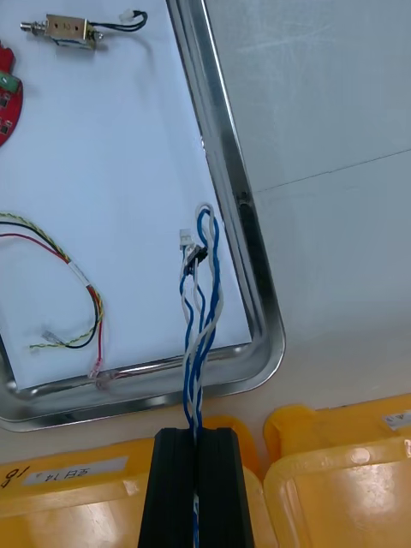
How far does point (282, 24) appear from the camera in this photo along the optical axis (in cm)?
23.1

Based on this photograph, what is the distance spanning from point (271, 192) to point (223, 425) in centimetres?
19.2

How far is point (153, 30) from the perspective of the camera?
237 mm

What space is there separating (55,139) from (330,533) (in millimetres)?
405

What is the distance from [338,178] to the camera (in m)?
0.245

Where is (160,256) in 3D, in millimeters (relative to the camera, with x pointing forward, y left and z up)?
(266, 30, 14)

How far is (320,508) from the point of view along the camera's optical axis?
0.292m

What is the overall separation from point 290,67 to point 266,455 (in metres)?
0.307

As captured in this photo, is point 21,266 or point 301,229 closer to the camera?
point 301,229

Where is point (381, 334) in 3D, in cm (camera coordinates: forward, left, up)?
(26.2, -14.3, -4.7)

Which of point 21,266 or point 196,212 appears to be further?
point 21,266

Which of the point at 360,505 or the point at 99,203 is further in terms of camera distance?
the point at 360,505

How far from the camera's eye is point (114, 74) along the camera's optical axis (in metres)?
0.245

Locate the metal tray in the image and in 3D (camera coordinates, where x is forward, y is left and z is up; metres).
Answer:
[247, 248], at (0.230, -0.033, 0.017)

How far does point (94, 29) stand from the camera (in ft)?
0.775

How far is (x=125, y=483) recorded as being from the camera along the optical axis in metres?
0.232

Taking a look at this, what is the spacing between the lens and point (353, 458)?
21.1cm

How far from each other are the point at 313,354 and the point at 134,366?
0.147 metres
